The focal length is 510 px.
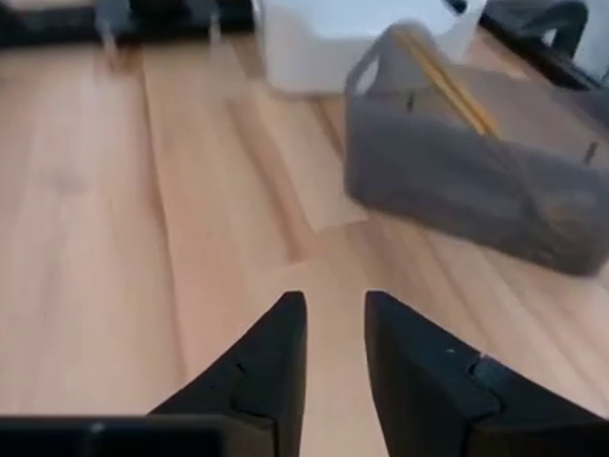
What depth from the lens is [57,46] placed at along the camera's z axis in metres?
0.499

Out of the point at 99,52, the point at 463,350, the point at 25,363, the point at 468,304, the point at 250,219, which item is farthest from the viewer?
the point at 99,52

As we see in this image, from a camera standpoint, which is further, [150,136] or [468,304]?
[150,136]

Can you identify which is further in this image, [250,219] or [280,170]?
[280,170]

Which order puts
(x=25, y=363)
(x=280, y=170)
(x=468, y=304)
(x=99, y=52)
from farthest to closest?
(x=99, y=52) → (x=280, y=170) → (x=468, y=304) → (x=25, y=363)

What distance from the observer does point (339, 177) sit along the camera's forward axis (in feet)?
1.245

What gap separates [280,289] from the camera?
30.1 centimetres

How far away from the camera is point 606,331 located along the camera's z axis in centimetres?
29.3

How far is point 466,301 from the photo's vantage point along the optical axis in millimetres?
303

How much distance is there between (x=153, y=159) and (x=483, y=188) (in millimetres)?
235

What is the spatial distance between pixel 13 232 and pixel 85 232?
4.6cm

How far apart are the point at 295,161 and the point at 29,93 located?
0.248 m

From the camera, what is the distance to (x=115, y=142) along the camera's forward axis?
1.292ft

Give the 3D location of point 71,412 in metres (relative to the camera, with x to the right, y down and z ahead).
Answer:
(-0.111, 0.087, 0.240)

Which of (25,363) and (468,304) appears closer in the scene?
(25,363)

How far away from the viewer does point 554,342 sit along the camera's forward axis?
0.286 meters

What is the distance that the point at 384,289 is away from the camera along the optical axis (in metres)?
0.306

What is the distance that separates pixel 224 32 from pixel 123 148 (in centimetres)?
21.3

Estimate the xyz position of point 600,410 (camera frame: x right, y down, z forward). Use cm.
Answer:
(14.8, 9.1, 25.8)

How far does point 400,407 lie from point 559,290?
0.868ft

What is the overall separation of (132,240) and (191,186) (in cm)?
6.1

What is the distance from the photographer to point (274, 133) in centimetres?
41.5

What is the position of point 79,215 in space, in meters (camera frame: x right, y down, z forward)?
(-0.149, -0.009, 0.335)
